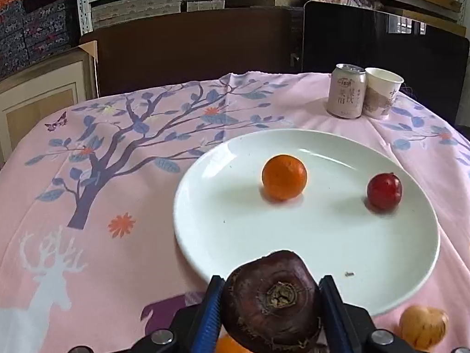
### How far should the jaws open to grab the large orange located at (284, 173)?
1.8 inches

### Work out which of the white plate and the paper cup is closer to the camera.
the white plate

### From the camera's point of view, is the large orange located at (284, 173) or the can located at (348, 86) farther away?
the can

### How far apart are the white plate located at (378, 259) and the paper cup located at (384, 83) in real space, point to point?
13.3 inches

